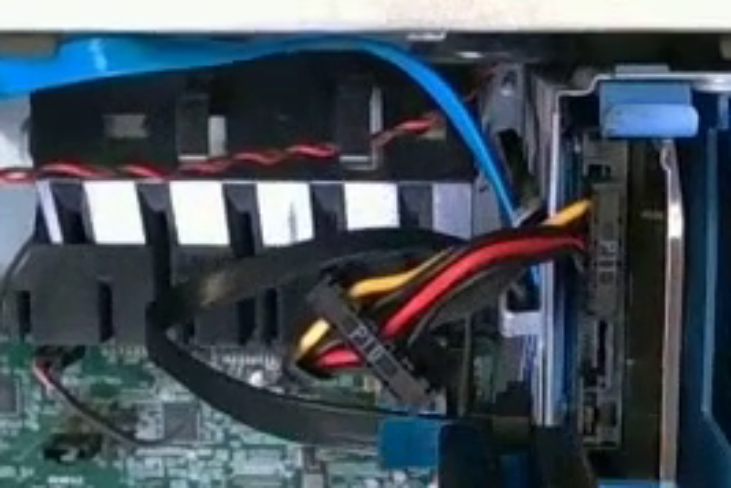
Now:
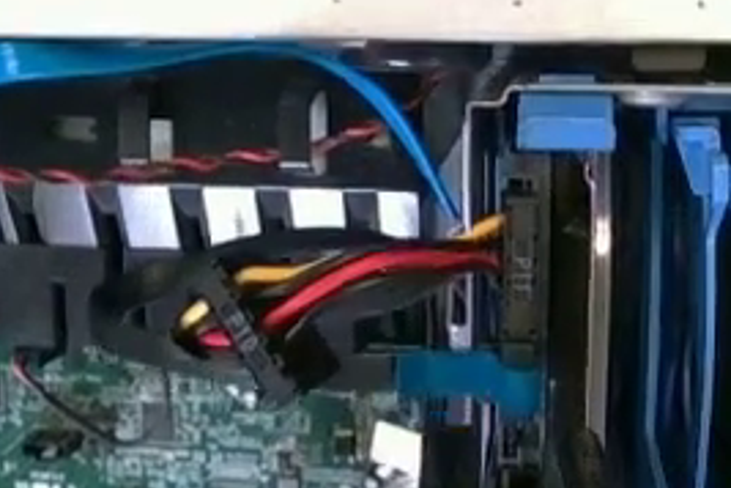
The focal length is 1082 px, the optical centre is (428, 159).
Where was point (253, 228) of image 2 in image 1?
[305, 222]
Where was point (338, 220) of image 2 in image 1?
[391, 213]
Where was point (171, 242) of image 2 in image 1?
[221, 238]
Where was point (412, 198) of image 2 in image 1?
[465, 190]
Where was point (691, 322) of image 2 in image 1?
out of view
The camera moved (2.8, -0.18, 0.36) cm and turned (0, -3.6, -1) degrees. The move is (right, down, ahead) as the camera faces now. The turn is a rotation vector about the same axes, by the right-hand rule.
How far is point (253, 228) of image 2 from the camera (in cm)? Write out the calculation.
Match in image 1: (305, 222)
Lens distortion: small
Corrected for the turn = (305, 222) rotated by (0, 3.6, 1) degrees = (372, 220)
Shift in x = 372 − 253 = 119 px
Pixels from centre = 372 − 428 = -56 px
Depth = (focal length × move right − pixels from centre × move ahead) ÷ shift = (1082 × 2.8 − (-56) × 0.36) ÷ 119 = (3029.6 − (-20.16)) ÷ 119 = 3049.76 ÷ 119 = 25.6 cm
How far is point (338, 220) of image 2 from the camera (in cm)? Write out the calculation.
Match in image 1: (391, 213)
Lens distortion: small
Corrected for the turn = (391, 213) rotated by (0, 3.6, 1) degrees = (458, 213)
Shift in x = 458 − 338 = 120 px
Pixels from centre = 458 − 428 = 30 px
Depth = (focal length × move right − pixels from centre × move ahead) ÷ shift = (1082 × 2.8 − 30 × 0.36) ÷ 120 = (3029.6 − 10.8) ÷ 120 = 3018.8 ÷ 120 = 25.2 cm
